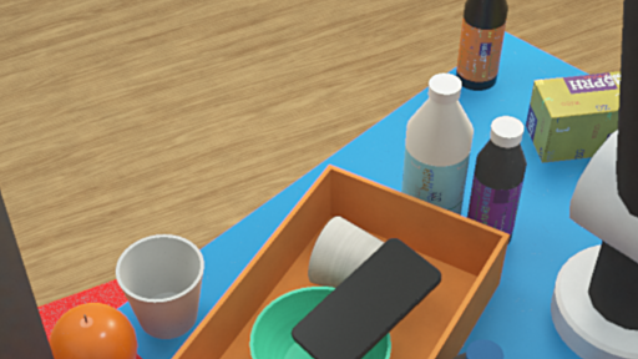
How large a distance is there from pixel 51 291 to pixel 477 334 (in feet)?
3.527

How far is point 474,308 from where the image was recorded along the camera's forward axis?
0.980 m

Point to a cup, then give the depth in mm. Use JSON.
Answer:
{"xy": [162, 278], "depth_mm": 1029}

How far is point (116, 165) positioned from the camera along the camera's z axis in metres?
2.102

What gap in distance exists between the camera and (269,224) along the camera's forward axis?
3.654ft

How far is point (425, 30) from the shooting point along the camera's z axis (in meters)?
2.424

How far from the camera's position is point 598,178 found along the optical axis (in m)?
0.892

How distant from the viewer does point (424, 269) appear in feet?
3.176

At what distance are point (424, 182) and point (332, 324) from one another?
0.594 feet

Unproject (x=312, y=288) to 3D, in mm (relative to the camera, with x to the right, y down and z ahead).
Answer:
(-7, 106, 993)

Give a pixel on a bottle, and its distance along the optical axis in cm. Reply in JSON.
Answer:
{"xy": [482, 31], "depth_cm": 121.1}

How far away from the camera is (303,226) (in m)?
1.057

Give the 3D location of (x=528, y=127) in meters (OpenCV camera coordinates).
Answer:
(0.245, -0.060, 1.214)

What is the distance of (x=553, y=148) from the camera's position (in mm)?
1168
